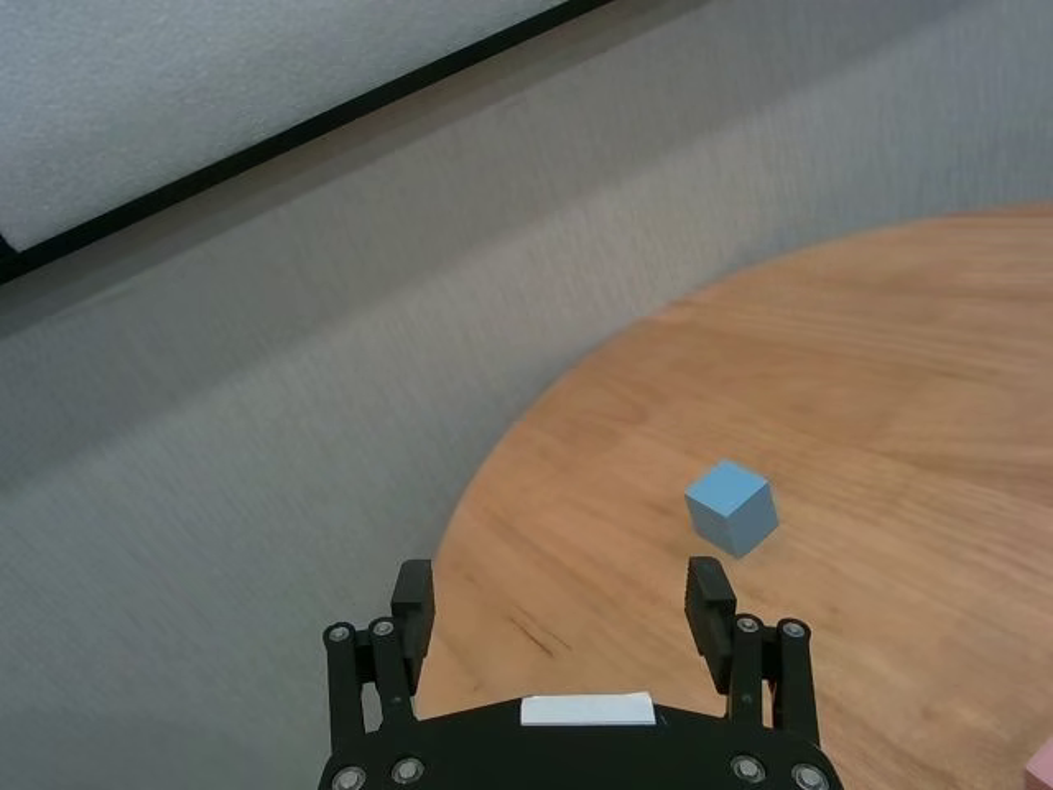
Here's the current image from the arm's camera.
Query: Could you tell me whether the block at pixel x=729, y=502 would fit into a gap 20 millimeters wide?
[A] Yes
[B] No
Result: [B]
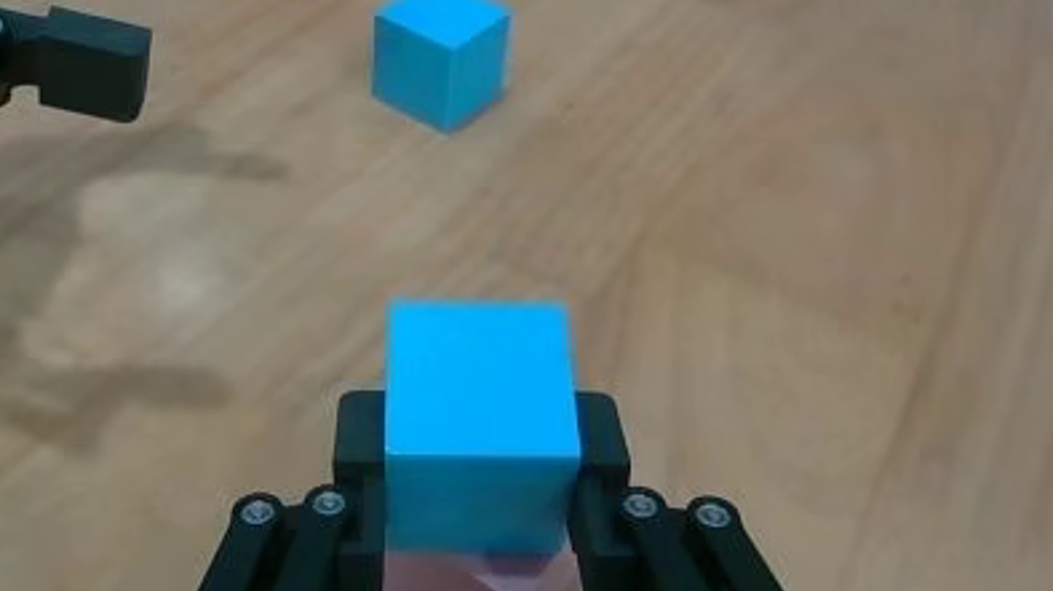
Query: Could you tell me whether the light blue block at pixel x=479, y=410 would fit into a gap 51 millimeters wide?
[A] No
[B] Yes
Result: [B]
